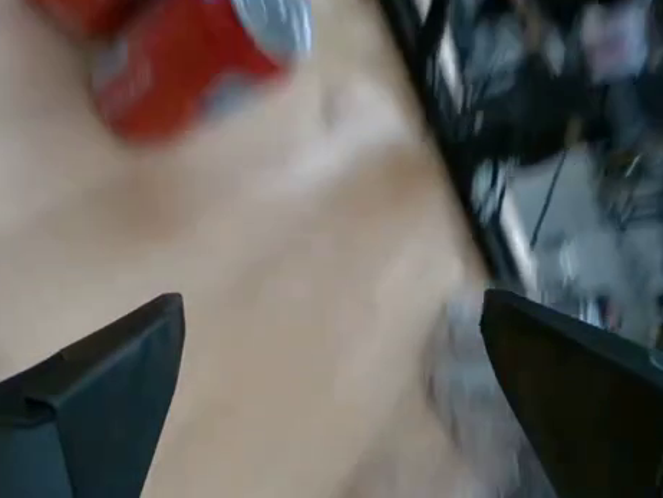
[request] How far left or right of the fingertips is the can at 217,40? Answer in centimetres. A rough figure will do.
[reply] 4 cm left
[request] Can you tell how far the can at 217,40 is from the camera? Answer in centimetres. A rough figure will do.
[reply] 20 cm
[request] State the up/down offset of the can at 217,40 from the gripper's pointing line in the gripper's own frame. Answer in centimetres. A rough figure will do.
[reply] 7 cm up
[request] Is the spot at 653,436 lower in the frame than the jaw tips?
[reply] yes
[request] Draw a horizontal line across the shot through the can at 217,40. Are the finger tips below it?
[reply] yes
